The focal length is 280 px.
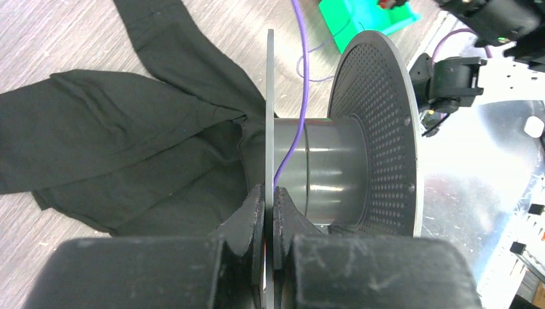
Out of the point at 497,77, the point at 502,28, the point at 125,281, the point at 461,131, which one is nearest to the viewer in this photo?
the point at 125,281

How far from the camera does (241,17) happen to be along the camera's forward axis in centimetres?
47.9

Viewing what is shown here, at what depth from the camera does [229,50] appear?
474 millimetres

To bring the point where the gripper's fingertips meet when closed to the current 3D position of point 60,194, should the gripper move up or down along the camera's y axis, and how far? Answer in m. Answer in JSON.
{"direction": "down", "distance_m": 0.035}

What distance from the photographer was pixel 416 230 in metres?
0.117

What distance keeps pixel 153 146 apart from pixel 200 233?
157mm

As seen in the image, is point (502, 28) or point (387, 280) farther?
point (502, 28)

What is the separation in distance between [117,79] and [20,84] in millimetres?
130

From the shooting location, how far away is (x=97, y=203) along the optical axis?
39.7cm

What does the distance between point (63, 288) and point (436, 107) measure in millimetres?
566

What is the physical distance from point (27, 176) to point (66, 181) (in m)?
0.045

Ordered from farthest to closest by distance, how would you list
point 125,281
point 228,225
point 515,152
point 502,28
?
point 515,152
point 502,28
point 228,225
point 125,281

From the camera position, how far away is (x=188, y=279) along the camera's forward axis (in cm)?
3.1

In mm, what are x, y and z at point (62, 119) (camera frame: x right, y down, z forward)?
(-297, -52, 387)

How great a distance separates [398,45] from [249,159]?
16.68 inches

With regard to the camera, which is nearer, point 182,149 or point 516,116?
point 182,149

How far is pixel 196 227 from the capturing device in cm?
44.8

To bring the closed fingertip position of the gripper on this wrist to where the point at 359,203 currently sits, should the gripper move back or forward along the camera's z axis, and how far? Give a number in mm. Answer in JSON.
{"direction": "forward", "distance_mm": 25}

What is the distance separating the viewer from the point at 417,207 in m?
0.116

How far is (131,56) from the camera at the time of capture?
16.82 inches

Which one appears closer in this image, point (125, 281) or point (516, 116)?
point (125, 281)

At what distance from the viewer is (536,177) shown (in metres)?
0.708

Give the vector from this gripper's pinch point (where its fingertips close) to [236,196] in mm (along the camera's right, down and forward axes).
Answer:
(-54, 47, 295)

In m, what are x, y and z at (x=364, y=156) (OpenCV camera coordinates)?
(0.057, 0.000, 0.174)

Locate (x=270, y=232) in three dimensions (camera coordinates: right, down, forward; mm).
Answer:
(-1, 29, 105)

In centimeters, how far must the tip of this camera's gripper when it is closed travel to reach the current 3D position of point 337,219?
6.1

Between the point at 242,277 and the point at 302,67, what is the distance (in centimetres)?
50.3
